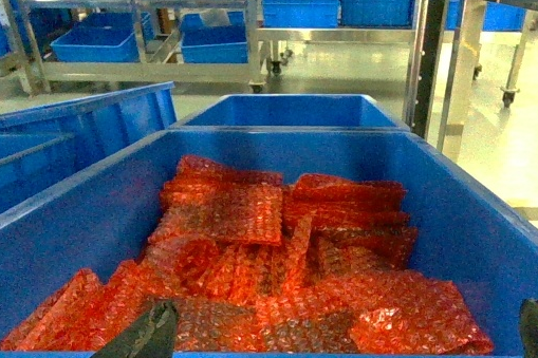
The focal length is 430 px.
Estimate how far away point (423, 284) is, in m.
0.33
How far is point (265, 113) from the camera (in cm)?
102.4
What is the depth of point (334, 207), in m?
0.51
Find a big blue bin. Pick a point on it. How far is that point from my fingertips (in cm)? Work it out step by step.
Where the fingertips would meet: at (345, 319), depth ≈ 10.1 cm
Big blue bin: at (340, 111), depth ≈ 102.9 cm
Ahead = object depth - fingertip depth = 102.9 - 10.1 = 92.8 cm
Right of the fingertips ≈ 7.2 cm
Down from the fingertips ≈ -29.5 cm
Total distance = √(ahead² + right² + down²) = √(92.8² + 7.2² + (-29.5)²) = 97.6 cm
